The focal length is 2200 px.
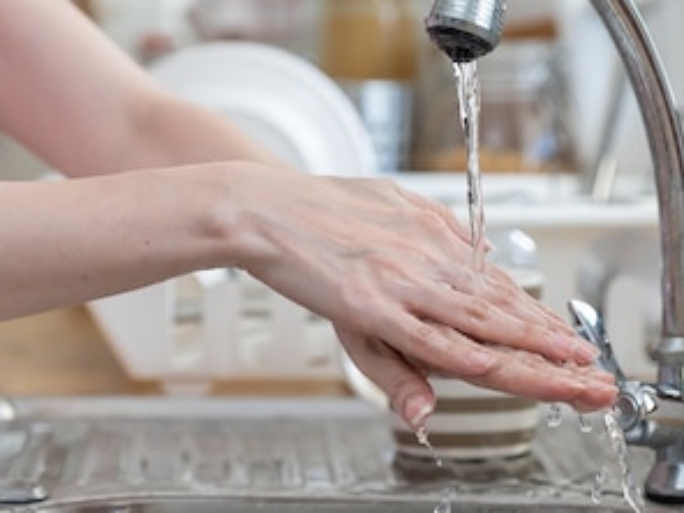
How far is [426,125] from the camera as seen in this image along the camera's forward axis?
2676 millimetres

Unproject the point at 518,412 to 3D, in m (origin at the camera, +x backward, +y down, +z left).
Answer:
(-1.45, 0.10, -0.12)

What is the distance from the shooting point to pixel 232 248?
3.75 ft

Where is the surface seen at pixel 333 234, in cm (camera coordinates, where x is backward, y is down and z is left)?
(-114, -1, 0)

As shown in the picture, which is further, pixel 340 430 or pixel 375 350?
pixel 340 430

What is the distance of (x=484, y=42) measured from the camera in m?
1.01

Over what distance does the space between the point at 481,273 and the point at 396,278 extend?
0.06 m

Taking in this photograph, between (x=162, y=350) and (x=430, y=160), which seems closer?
(x=162, y=350)

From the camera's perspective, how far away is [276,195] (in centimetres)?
115

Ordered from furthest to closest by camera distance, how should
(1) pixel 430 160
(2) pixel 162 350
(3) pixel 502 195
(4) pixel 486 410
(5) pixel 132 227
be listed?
(1) pixel 430 160 → (3) pixel 502 195 → (2) pixel 162 350 → (4) pixel 486 410 → (5) pixel 132 227

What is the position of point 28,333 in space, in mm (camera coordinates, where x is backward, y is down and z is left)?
(-2111, 74, 297)

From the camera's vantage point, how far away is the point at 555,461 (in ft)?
4.76

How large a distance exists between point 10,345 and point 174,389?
348 mm

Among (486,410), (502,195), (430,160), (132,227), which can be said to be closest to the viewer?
(132,227)

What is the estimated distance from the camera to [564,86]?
243cm

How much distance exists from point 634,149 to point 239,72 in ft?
2.21

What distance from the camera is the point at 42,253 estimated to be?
116 cm

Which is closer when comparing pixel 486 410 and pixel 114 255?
pixel 114 255

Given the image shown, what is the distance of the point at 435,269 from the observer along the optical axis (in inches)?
45.4

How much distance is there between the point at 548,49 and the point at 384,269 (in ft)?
4.12

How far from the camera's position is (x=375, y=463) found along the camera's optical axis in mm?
1459

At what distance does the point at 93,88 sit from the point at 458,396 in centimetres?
39

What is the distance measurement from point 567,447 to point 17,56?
505 millimetres
